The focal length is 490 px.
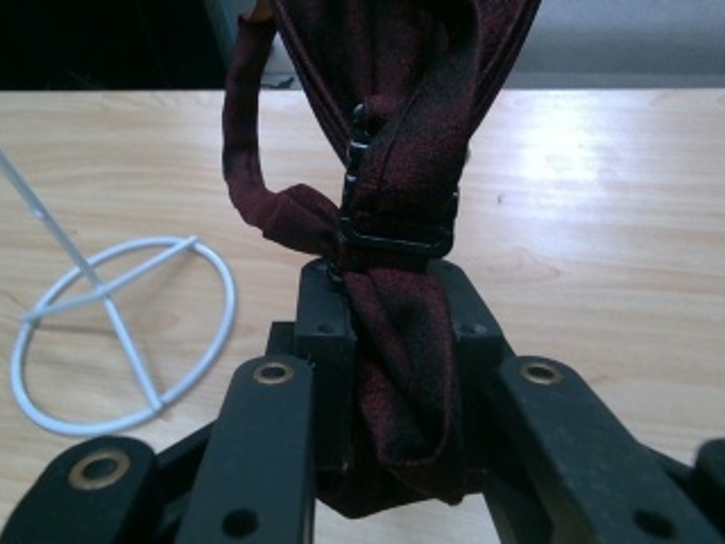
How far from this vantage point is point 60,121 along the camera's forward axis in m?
0.461

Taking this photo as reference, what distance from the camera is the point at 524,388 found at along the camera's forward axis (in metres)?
0.070

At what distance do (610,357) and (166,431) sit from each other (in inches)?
8.78

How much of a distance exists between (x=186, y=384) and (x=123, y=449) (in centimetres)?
21.3

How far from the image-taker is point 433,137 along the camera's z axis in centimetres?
8.1

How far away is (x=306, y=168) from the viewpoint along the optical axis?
1.204 feet

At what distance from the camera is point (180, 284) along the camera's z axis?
1.010ft

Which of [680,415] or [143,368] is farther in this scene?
[143,368]

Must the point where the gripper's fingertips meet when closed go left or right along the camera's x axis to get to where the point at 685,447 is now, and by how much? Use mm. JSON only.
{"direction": "right", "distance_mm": 133}

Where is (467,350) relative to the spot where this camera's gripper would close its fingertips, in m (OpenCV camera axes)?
(0.013, 0.006, -0.034)

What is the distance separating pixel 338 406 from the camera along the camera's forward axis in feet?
0.253

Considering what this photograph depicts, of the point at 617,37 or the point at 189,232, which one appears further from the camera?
the point at 617,37

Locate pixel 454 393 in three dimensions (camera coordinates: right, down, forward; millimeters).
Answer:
(14, 19, 77)

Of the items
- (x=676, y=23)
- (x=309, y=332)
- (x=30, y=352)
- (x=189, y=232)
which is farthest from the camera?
(x=676, y=23)

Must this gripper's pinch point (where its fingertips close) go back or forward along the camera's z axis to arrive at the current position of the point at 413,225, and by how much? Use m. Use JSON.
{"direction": "back", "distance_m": 0.024}

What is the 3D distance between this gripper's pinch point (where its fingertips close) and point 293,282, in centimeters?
19.0

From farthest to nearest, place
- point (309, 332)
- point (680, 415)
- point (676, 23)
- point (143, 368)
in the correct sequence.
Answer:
point (676, 23), point (143, 368), point (680, 415), point (309, 332)

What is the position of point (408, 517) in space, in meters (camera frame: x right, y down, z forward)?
(0.019, 0.104, 0.208)

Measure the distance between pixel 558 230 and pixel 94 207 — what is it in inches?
13.07

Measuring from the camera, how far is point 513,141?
14.05 inches

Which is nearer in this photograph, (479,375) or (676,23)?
(479,375)

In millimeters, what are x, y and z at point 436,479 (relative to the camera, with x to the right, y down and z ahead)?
(11, 32, 77)

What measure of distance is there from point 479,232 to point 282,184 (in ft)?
0.480

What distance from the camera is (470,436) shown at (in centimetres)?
7.9

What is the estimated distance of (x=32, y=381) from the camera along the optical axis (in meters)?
0.273

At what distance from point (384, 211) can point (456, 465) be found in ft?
0.142

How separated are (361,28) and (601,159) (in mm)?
295
